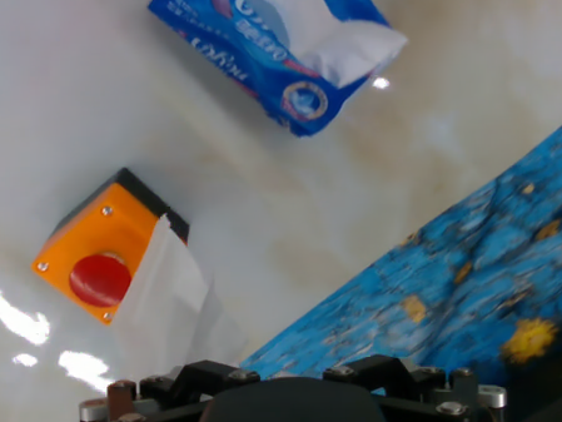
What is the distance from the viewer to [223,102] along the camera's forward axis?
0.416 meters

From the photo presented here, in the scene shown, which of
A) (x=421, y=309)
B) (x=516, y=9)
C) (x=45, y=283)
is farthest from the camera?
(x=421, y=309)

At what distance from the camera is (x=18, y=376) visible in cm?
52.0

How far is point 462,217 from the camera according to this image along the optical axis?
47.0 centimetres

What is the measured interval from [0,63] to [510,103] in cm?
36.9

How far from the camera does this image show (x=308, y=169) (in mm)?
444

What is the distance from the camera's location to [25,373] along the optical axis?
52.0 centimetres

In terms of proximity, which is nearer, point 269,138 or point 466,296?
point 269,138

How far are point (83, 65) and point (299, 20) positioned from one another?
0.166 metres

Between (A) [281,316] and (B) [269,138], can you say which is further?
(A) [281,316]

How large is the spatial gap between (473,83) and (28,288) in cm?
39.3

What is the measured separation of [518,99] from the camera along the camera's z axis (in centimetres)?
42.9

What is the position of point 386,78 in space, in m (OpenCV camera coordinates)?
(0.077, -0.098, 0.416)

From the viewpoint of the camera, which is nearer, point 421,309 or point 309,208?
point 309,208

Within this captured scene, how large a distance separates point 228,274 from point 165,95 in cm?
16.0

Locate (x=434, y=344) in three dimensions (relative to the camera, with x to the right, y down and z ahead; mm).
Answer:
(146, 127, 532)

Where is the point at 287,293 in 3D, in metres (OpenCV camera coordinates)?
(0.006, 0.073, 0.496)

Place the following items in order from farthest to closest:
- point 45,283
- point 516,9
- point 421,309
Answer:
point 421,309
point 45,283
point 516,9

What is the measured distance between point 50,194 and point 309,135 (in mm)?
207

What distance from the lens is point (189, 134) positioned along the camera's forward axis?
0.425m

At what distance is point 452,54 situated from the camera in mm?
411

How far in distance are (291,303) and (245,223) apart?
0.090 meters

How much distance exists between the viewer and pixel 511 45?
0.411 metres
